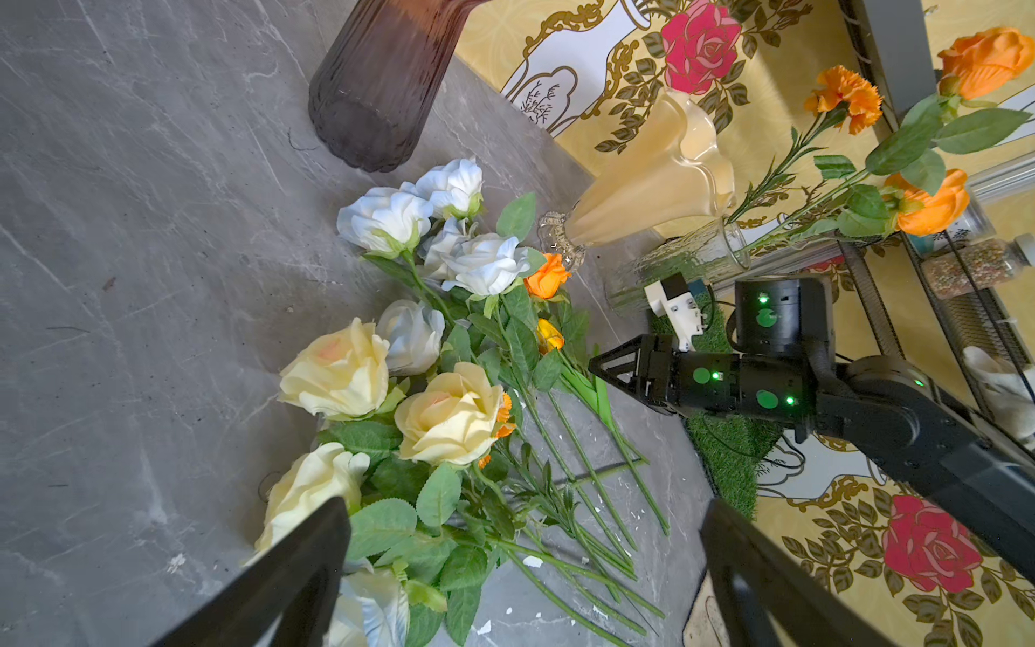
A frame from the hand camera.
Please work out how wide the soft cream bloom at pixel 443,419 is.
about 7.2 cm
